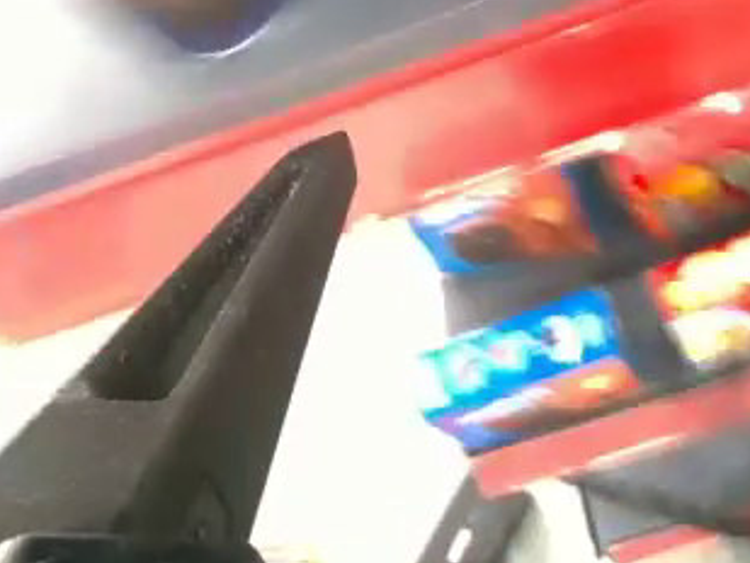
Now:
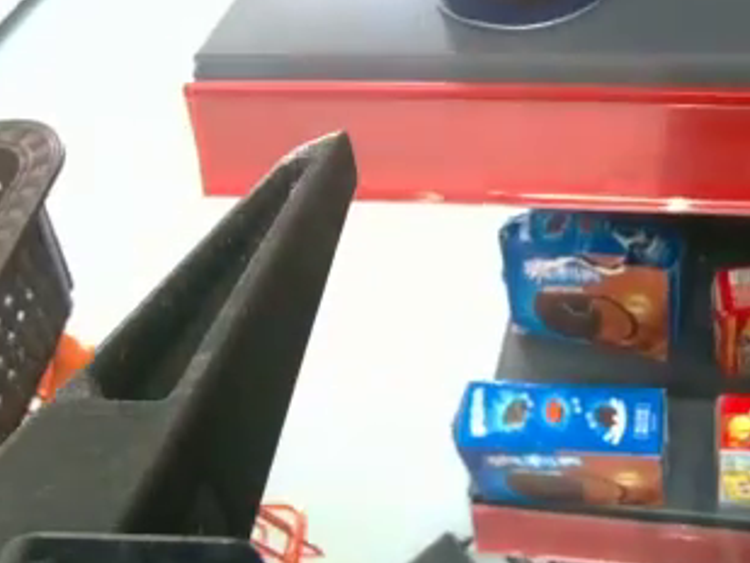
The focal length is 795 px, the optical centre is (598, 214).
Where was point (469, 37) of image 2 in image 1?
[203, 75]
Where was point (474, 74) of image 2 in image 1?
[225, 116]
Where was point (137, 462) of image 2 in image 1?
on the gripper
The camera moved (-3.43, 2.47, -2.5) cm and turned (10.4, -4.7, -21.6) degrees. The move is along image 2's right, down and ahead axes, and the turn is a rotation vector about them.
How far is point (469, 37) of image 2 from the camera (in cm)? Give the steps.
In image 1: (203, 75)
Lens distortion: small
Without the rotation = (203, 75) rotated by (-10.4, 4.7, 21.6) degrees = (337, 105)
Parallax in x = 337 − 469 = -132 px
Pixels from centre = 337 − 598 = -261 px
Depth = (focal length × move right − pixels from centre × move ahead) ÷ parallax = (795 × (-3.43) − (-261) × (-2.5)) ÷ (-132) = (-2726.85 − 652.5) ÷ (-132) = -3379.35 ÷ (-132) = 25.6 cm
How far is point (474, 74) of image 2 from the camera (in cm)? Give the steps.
In image 1: (225, 116)
Lens distortion: small
Without the rotation = (225, 116) rotated by (-10.4, 4.7, 21.6) degrees = (339, 146)
Parallax in x = 339 − 474 = -135 px
Pixels from centre = 339 − 598 = -259 px
Depth = (focal length × move right − pixels from centre × move ahead) ÷ parallax = (795 × (-3.43) − (-259) × (-2.5)) ÷ (-135) = (-2726.85 − 647.5) ÷ (-135) = -3374.35 ÷ (-135) = 25.0 cm
